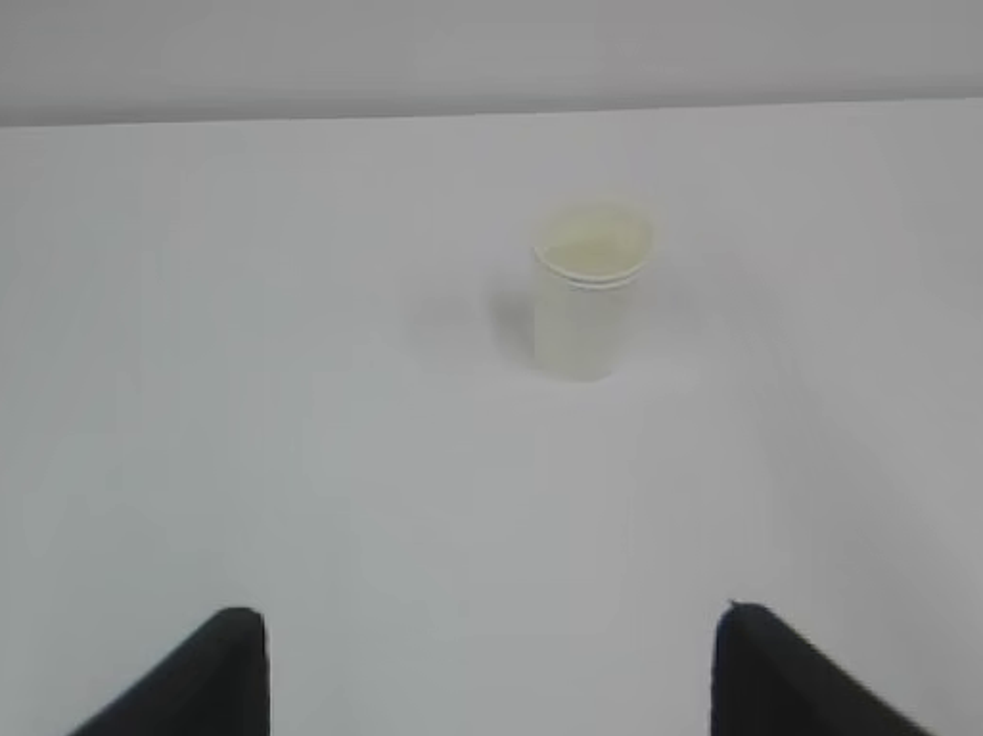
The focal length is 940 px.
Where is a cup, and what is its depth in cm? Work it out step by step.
Position in the image: (591, 248)
Edge pixels: (554, 372), (605, 203)
Apparent span = √((605 - 554)² + (372 - 203)²) = 177 px
Actual span ≈ 9.9 cm
Distance from the camera = focal length · actual span / apparent span = 940 · 9.9 / 177 = 52.6 cm
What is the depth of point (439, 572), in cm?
46.2
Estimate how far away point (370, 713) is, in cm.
41.1
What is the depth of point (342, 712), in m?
0.411
